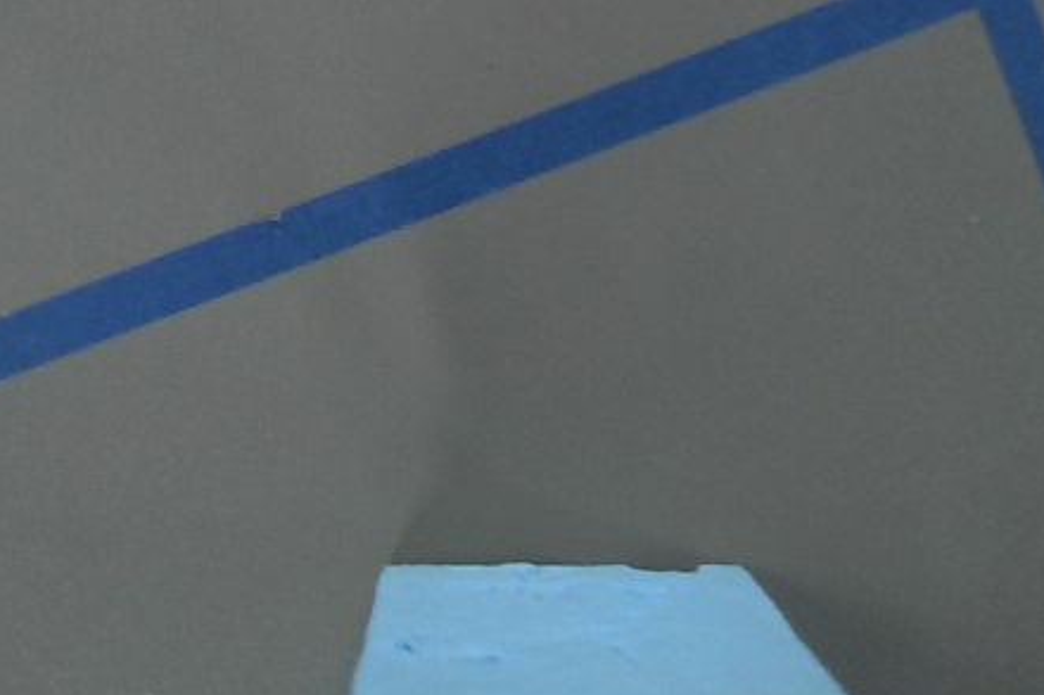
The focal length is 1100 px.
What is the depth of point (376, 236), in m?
0.187
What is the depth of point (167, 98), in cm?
18.5
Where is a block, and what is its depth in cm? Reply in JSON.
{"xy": [506, 677], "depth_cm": 13.8}
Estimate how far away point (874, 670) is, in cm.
19.0
